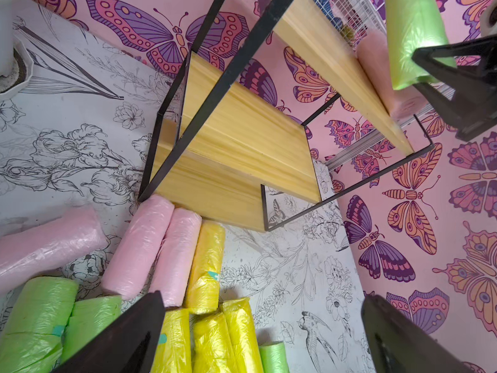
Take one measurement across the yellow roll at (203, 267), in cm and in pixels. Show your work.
Real size: about 4.8 cm
Edge pixels: (191, 265), (220, 271)
Size in the image = sqrt((220 - 191)^2 + (271 - 265)^2) = 30 px
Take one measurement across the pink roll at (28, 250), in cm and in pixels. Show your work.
Real size: about 4.9 cm
Edge pixels: (21, 232), (39, 274)
Size in the image = sqrt((39 - 21)^2 + (274 - 232)^2) = 46 px
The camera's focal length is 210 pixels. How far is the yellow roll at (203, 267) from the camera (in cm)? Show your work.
Distance from the camera = focal length * real size / size in the image = 210 * 4.8 / 30 = 33.6 cm
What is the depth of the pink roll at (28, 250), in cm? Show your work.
Distance from the camera = focal length * real size / size in the image = 210 * 4.9 / 46 = 22.4 cm
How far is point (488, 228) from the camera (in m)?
0.559
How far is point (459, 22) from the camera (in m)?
0.551
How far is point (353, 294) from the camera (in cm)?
66.9
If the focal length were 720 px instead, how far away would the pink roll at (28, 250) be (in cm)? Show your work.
Distance from the camera = focal length * real size / size in the image = 720 * 4.9 / 46 = 76.7 cm
